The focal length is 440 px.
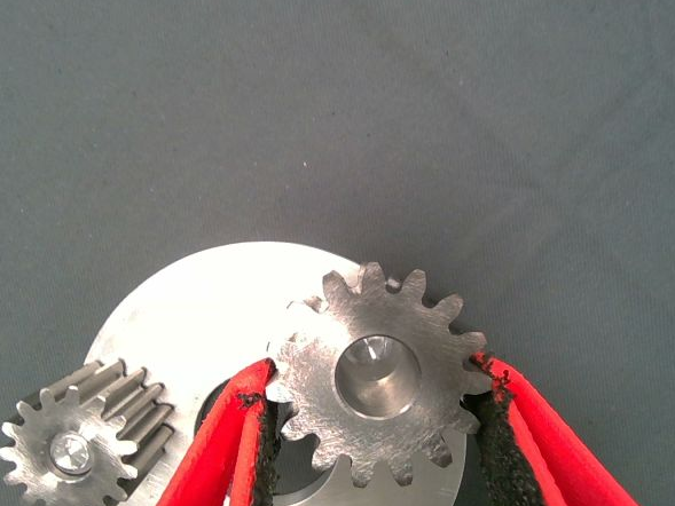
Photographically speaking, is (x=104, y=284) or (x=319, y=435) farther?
(x=104, y=284)

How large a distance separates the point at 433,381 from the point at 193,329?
0.318 ft

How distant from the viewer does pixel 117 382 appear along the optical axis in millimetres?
135

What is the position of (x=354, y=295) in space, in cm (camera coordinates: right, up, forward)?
(0.3, -0.8, 7.8)

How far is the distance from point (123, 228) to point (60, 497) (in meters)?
0.085

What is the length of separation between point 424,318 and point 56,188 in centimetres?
14.3

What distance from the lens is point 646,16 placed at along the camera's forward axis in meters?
0.148

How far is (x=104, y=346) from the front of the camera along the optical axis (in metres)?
0.150

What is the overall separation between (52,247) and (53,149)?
0.115 ft

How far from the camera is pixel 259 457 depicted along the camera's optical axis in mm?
69

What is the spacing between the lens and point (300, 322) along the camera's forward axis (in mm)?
78

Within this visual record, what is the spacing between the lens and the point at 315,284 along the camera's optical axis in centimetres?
14.8

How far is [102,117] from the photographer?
0.503 feet

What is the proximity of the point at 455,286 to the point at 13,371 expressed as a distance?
164 millimetres

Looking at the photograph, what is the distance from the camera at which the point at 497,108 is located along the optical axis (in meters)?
0.150

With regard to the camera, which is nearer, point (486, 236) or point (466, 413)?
point (466, 413)

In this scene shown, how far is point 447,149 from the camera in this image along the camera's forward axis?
0.152 m

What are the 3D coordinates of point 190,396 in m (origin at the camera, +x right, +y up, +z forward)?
(-0.050, -0.050, 0.151)

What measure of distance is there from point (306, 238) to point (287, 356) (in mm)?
79

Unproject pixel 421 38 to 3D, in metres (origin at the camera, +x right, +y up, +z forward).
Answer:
(0.029, 0.074, 0.150)

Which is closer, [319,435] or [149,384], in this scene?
[319,435]
